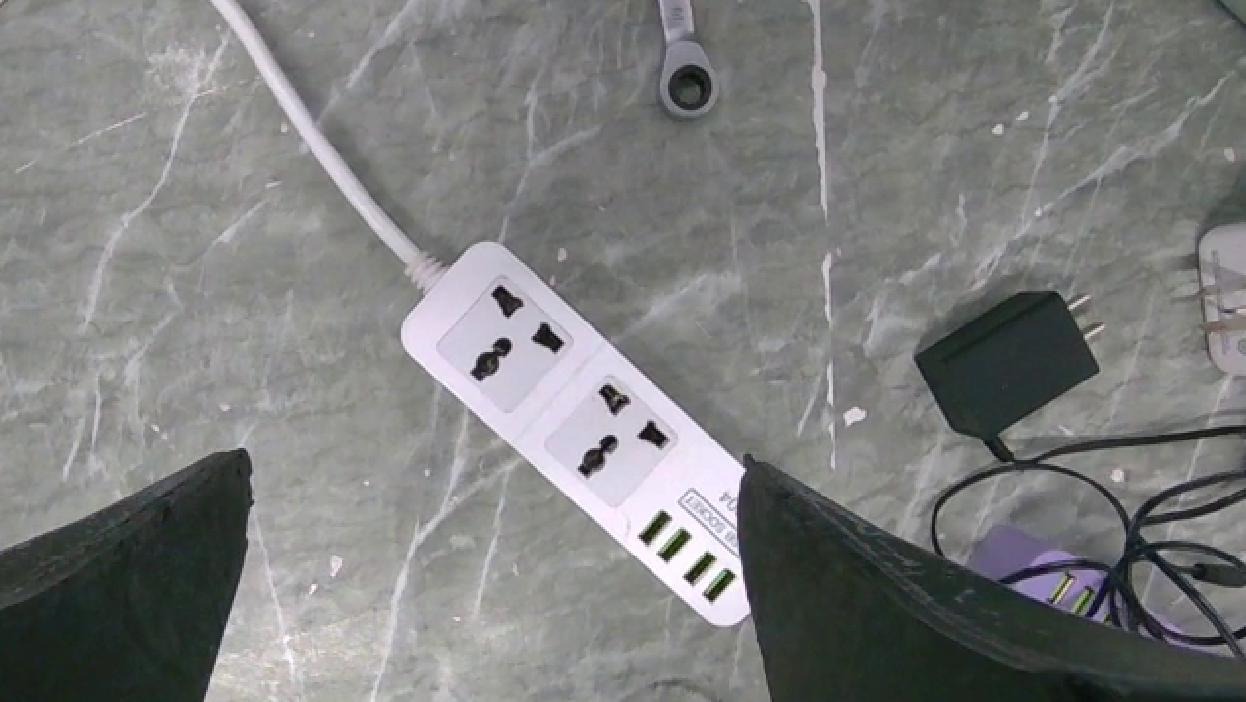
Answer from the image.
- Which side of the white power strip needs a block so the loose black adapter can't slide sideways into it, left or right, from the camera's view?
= right
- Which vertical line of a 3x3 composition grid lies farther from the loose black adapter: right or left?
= left
